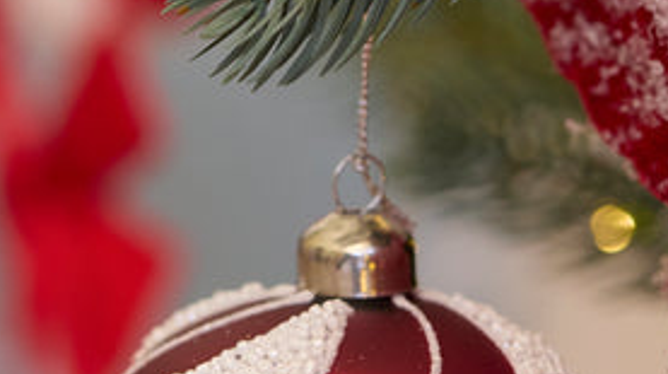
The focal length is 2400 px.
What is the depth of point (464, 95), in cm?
54.9
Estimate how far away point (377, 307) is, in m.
0.360
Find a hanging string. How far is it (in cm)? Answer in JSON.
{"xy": [362, 90], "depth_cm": 36.8}
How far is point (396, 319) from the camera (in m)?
0.359
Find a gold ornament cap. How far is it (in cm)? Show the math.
Location: (358, 249)
Edge pixels: (300, 278), (408, 225)
Span in the image = sqrt((408 - 300)**2 + (278 - 225)**2) = 120 px
Physical span ~ 1.8 cm
Distance from the camera = focal length * physical span / span in the image = 2400 * 1.8 / 120 = 36.0 cm
